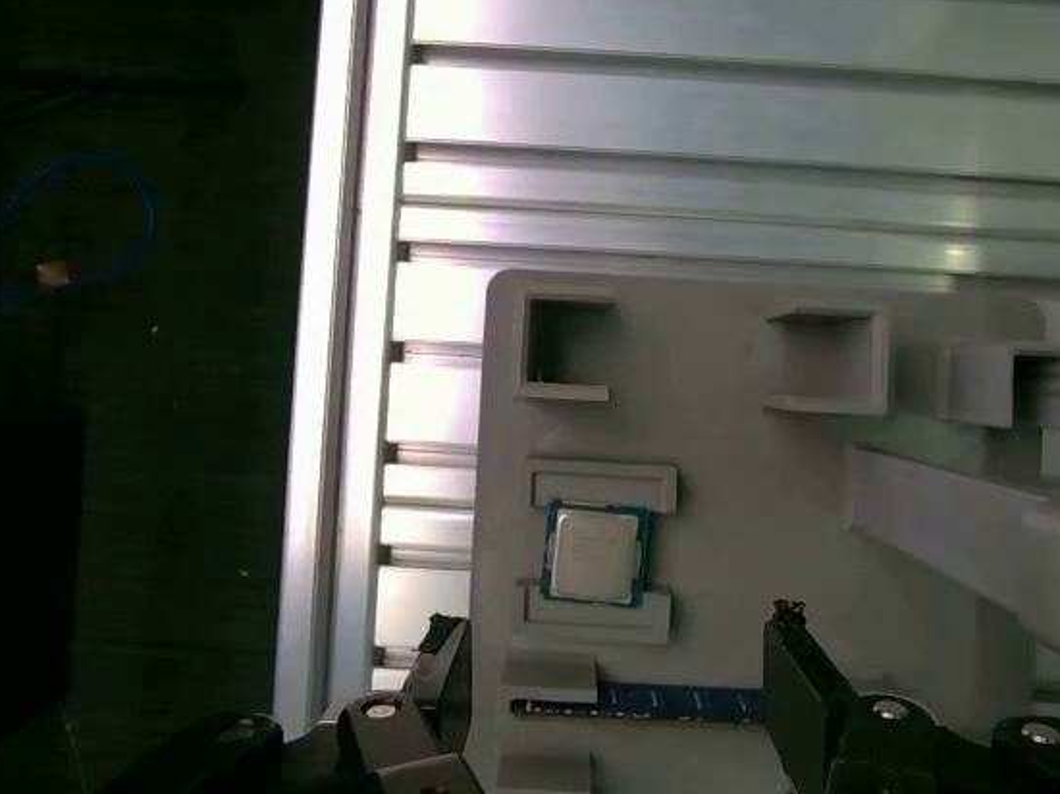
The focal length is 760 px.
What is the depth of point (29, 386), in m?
1.156
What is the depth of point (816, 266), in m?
0.304
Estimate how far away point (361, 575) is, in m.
0.299
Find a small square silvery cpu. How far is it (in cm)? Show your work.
Pixel: (594, 542)
Edge pixels: (546, 548), (644, 558)
Apparent size = √((644 − 546)² + (558 − 548)²) = 99 px
Actual size ≈ 3.6 cm
Depth = focal length × actual size ÷ apparent size = 760 × 3.6 ÷ 99 = 27.6 cm
